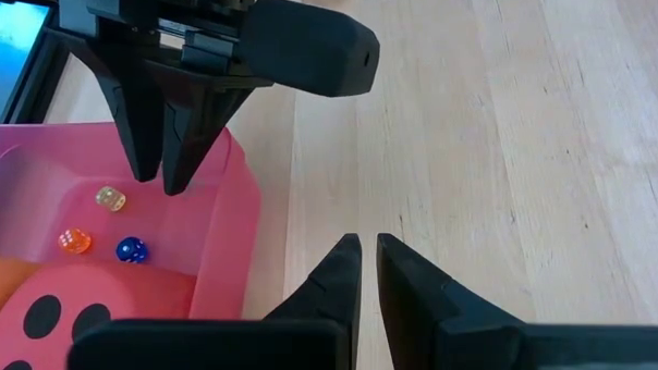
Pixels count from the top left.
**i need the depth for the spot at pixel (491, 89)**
Roughly 255 millimetres

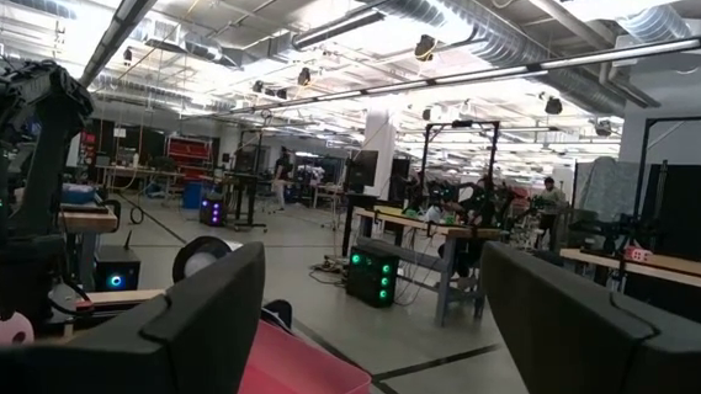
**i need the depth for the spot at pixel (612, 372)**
Roughly 64 millimetres

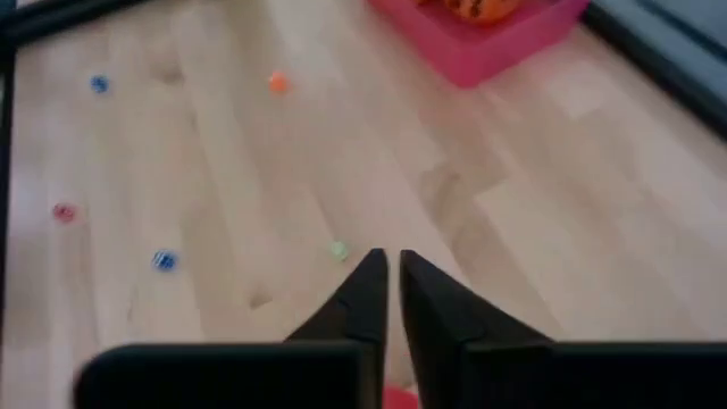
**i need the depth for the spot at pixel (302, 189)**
Roughly 385 millimetres

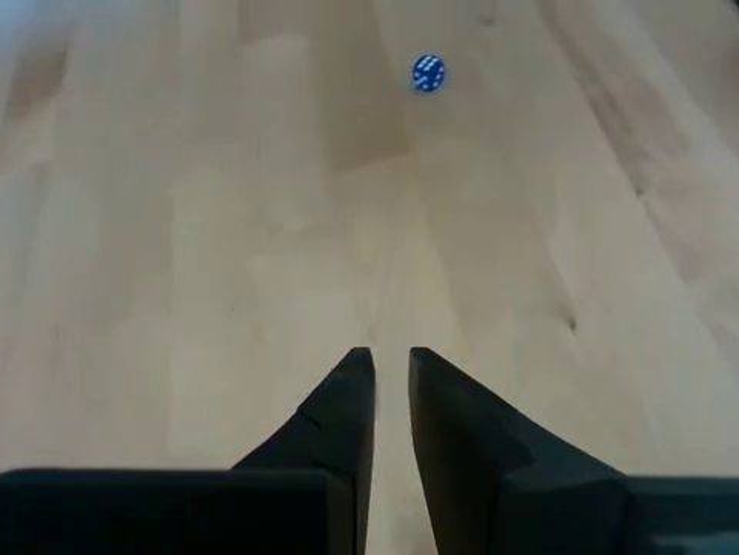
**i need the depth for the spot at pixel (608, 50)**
Roughly 317 millimetres

